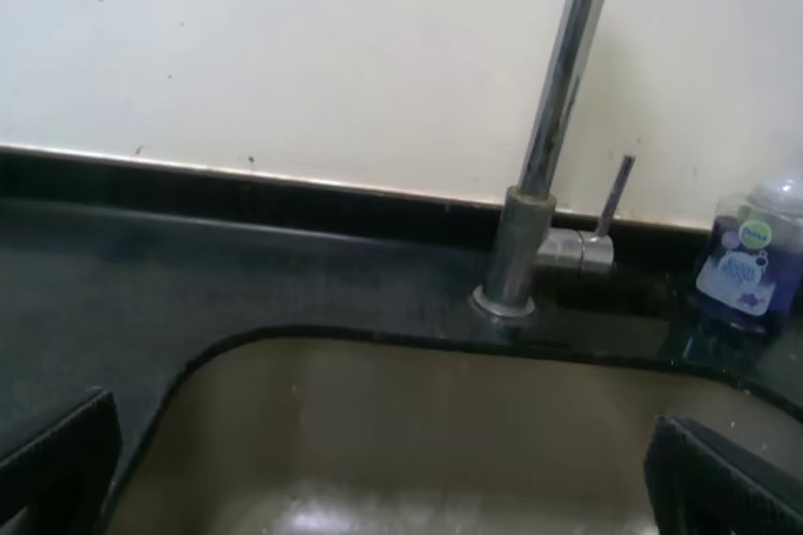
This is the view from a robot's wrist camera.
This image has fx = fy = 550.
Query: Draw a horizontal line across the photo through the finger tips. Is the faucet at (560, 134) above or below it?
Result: above
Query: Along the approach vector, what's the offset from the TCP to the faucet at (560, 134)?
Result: 314 mm
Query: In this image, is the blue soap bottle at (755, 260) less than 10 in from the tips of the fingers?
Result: no
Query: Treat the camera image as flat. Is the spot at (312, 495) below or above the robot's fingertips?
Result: below
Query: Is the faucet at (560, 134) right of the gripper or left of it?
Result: right
